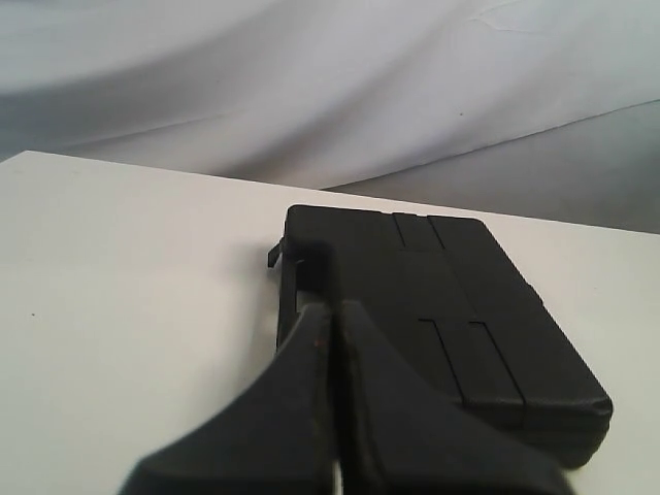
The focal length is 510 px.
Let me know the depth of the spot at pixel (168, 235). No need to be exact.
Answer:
around 56 centimetres
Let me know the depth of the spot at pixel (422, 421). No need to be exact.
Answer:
around 7 centimetres
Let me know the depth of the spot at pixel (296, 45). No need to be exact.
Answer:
around 86 centimetres
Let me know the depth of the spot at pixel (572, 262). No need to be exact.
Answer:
around 59 centimetres
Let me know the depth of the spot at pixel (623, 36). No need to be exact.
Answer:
around 83 centimetres
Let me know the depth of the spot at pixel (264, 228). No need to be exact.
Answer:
around 59 centimetres
